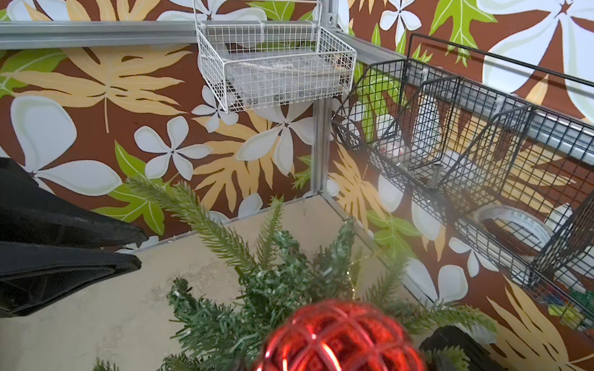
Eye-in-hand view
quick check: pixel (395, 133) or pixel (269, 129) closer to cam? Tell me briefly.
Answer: Of pixel (269, 129) and pixel (395, 133), the one nearer the lens is pixel (395, 133).
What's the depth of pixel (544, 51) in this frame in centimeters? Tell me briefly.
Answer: Pixel (544, 51) lies at roughly 33.0 cm from the camera.
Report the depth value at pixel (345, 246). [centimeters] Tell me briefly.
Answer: Pixel (345, 246) sits 16.9 cm from the camera.
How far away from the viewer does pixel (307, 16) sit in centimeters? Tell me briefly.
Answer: Looking through the camera, pixel (307, 16) is about 68.7 cm away.
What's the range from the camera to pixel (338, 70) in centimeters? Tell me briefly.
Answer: Seen from the camera, pixel (338, 70) lies at a depth of 60.5 cm.
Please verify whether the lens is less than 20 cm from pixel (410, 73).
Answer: Nope.
